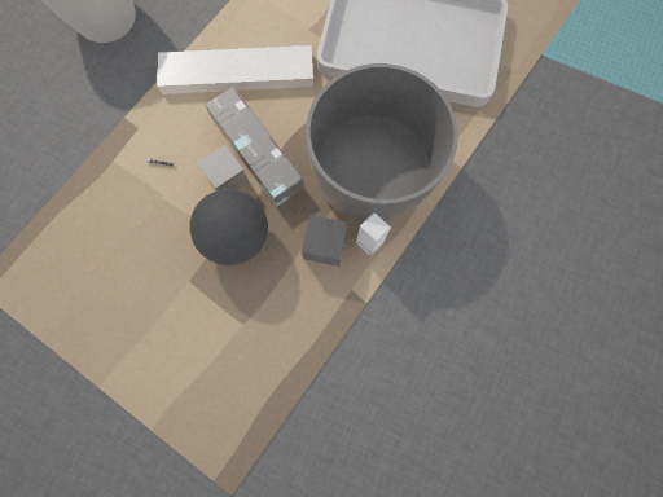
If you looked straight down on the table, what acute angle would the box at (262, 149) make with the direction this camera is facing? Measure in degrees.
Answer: around 38°
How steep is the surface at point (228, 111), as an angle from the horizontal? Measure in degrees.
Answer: around 0°
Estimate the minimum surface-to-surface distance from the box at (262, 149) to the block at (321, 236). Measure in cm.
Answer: around 2.9cm
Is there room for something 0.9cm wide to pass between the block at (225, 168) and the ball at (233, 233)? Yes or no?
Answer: no
